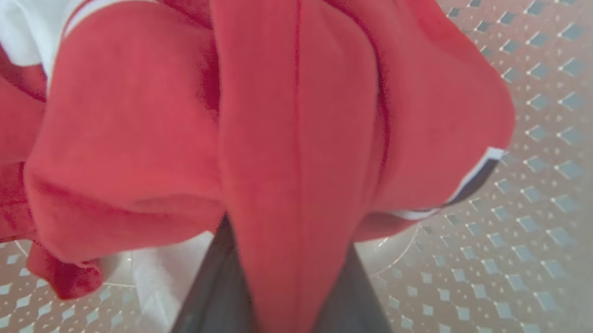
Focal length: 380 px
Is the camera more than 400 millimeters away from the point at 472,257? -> nope
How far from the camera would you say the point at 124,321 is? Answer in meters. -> Depth: 0.220 meters.
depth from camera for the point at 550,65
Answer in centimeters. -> Estimated at 15.1 centimeters.
